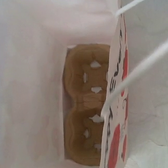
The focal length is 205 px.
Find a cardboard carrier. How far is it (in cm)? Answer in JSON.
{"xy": [82, 101], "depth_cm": 39.0}
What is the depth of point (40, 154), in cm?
30.9
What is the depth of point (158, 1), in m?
0.425
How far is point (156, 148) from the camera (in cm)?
37.6
